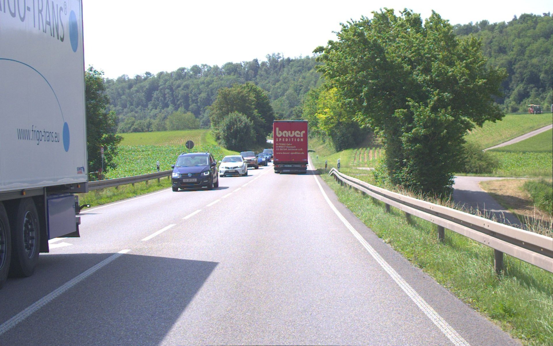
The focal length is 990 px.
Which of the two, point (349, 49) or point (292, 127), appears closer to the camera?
point (349, 49)

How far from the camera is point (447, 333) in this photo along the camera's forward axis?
8.52 metres

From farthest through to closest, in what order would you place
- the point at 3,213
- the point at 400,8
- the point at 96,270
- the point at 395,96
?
1. the point at 400,8
2. the point at 395,96
3. the point at 96,270
4. the point at 3,213

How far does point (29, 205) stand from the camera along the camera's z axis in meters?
12.0

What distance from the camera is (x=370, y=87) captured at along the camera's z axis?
151ft

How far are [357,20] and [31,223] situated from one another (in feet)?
125

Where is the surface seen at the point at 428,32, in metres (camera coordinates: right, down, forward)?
(7.24, -6.41, 46.45)

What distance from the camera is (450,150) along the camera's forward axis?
44.5 m

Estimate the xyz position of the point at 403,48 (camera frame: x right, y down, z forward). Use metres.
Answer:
(6.02, -5.62, 46.21)

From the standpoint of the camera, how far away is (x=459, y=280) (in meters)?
11.9

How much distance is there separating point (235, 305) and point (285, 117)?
204ft

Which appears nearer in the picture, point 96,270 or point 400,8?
point 96,270

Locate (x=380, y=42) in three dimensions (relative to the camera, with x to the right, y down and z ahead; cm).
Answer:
(488, -580, 4529)

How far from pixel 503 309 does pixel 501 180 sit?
214 feet

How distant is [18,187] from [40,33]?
7.48ft

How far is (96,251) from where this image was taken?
1562cm

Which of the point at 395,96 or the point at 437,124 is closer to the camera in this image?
the point at 437,124

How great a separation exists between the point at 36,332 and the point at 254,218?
50.2ft

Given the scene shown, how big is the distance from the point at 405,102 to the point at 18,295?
35709 millimetres

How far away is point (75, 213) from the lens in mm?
14343

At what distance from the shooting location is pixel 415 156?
4490 cm

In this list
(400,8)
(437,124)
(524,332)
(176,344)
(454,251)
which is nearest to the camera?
(176,344)

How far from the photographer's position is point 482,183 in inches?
2783
